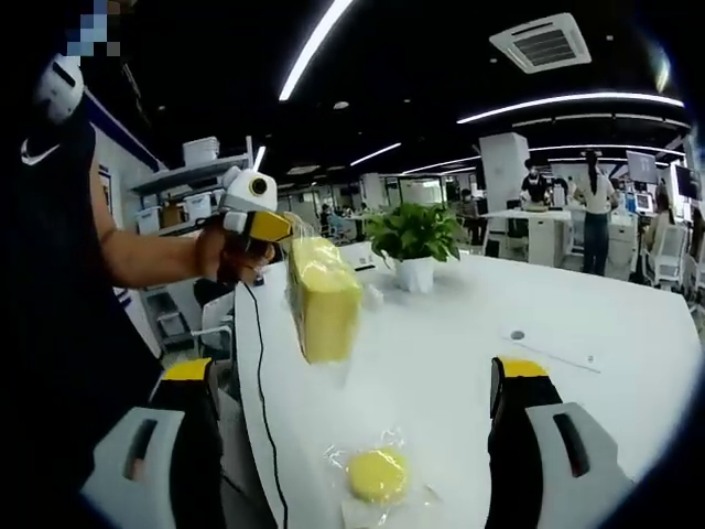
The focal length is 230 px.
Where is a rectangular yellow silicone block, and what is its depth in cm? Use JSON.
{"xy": [326, 291], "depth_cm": 13.4}
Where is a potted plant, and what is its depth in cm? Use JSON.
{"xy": [416, 234], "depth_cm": 74.6}
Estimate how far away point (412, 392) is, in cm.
36.9
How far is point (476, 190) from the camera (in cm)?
515.6
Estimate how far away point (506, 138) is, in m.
4.010
